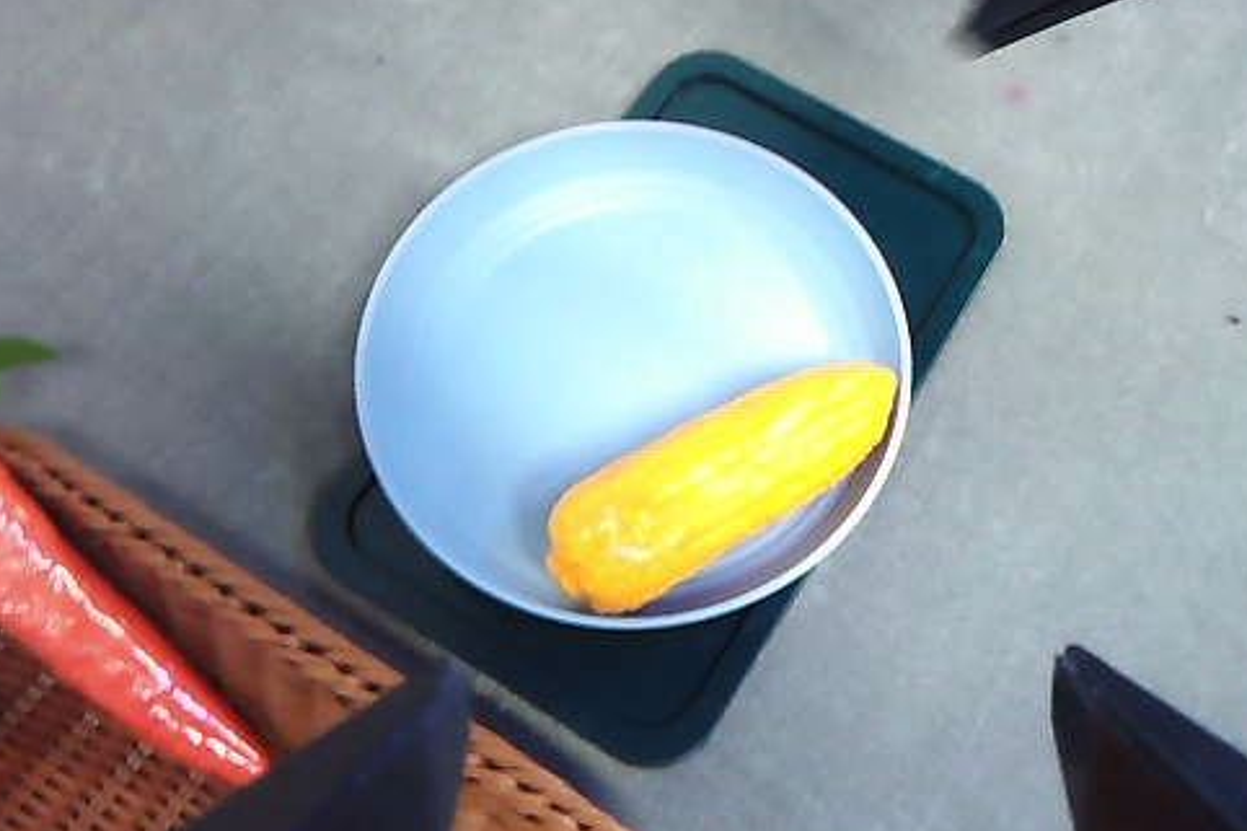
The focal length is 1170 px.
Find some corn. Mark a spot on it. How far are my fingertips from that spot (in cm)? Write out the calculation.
Where the fingertips would meet: pixel (773, 685), depth ≈ 12.3 cm
Corn: pixel (725, 487), depth ≈ 40.4 cm
Ahead = object depth − fingertip depth = 40.4 − 12.3 = 28.1 cm
Right of the fingertips ≈ -1.4 cm
Down from the fingertips ≈ 0.0 cm
Distance = √(ahead² + right² + down²) = √(28.1² + (-1.4)² + 0.0²) = 28.1 cm
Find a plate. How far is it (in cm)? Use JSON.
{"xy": [593, 299], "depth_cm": 47.4}
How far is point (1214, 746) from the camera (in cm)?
9.8
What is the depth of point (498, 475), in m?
0.44
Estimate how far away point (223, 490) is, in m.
0.44
